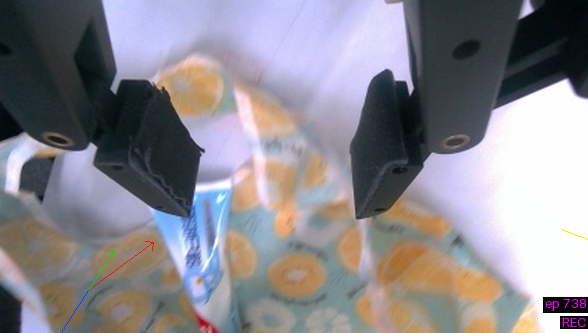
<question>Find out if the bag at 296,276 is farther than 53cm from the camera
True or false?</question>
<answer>false</answer>
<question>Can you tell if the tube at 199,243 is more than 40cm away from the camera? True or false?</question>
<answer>false</answer>
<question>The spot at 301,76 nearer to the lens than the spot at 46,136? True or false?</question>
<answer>false</answer>
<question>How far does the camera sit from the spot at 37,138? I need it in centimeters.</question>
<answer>7.4cm</answer>
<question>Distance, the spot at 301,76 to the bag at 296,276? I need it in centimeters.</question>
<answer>15.8cm</answer>
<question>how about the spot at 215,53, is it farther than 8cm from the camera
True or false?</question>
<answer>true</answer>
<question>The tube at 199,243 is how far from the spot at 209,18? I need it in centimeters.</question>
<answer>14.7cm</answer>
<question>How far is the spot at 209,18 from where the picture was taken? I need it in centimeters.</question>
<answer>18.3cm</answer>
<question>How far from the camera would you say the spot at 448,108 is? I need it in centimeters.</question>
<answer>6.4cm</answer>
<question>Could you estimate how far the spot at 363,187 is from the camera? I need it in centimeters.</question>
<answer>9.8cm</answer>
